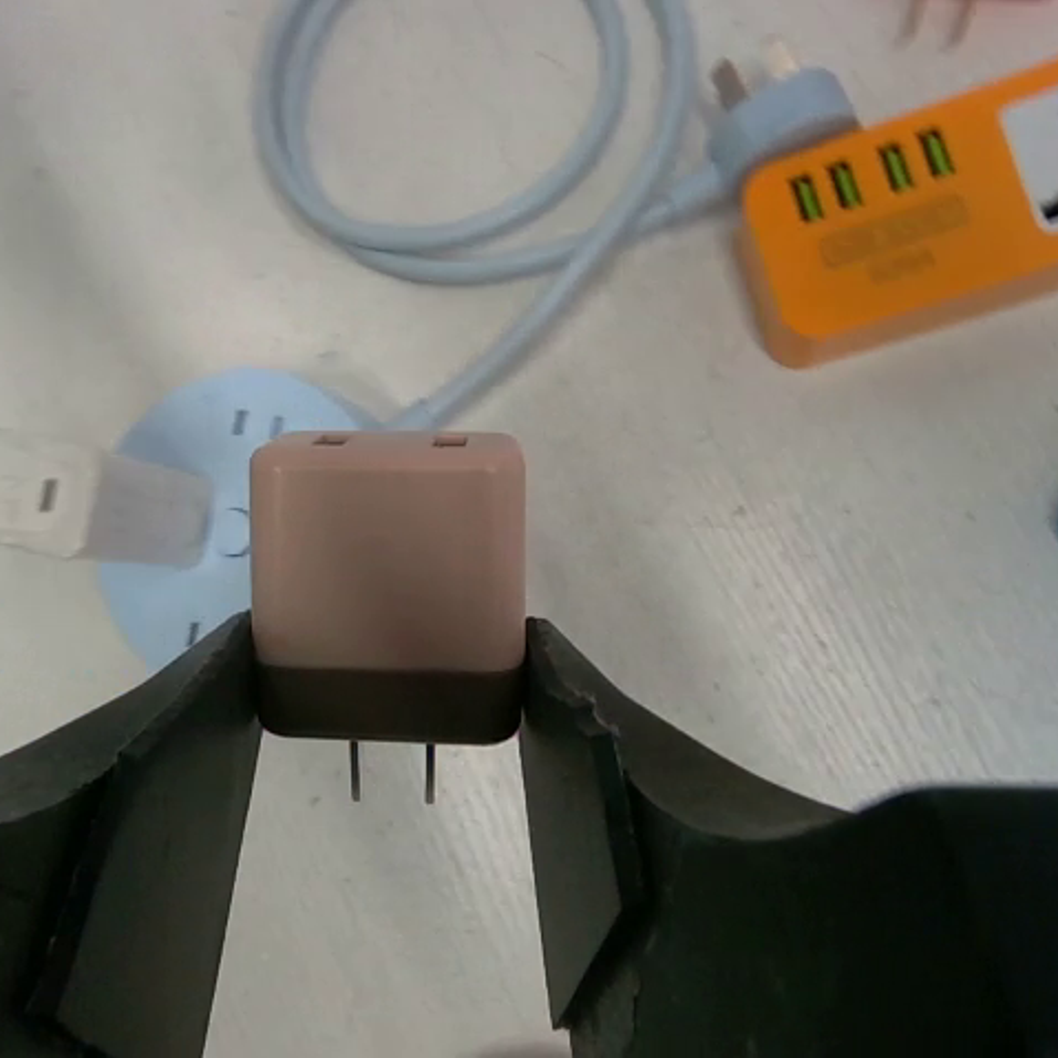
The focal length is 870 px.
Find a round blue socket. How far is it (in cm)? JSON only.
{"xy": [204, 429], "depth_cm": 26.6}
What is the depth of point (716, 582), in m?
0.249
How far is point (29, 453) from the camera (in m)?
0.216
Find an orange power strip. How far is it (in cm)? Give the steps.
Location: (981, 202)
Edge pixels: (922, 112), (993, 307)
Apparent size = √((993 - 922)² + (307 - 112)²) = 208 px
Physical size ≈ 5.2 cm
Distance = focal length × physical size / apparent size = 870 × 5.2 / 208 = 21.8 cm
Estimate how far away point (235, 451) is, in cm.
26.2
